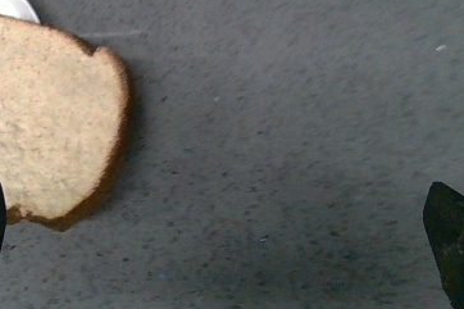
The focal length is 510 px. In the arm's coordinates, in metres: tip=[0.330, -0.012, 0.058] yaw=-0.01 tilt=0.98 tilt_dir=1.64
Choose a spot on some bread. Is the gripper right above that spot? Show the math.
Bread: pixel (7, 100)
Going straight down, the gripper lands at: (214, 277)
Offset right in the image ≈ -0.104 m
Offset up in the image ≈ 0.081 m
Image right, in the arm's axes = (cos(yaw), sin(yaw)) = (cos(-0.01), sin(-0.01)) = (1.000, -0.010)
Image up, in the arm's axes = (-sin(yaw), cos(yaw)) = (0.010, 1.000)
Move = offset right · image right + offset up · image up = -0.104 · (1.000, -0.010) + 0.081 · (0.010, 1.000) = (-0.103, 0.082) m
New position = tip + move = (0.330, -0.012) + (-0.103, 0.082) = (0.227, 0.070) m
Distance to move = √((-0.103)² + 0.082²) = 0.132 m
Lined up (within 0.02 m)? 0.132 ≥ 0.02, so no
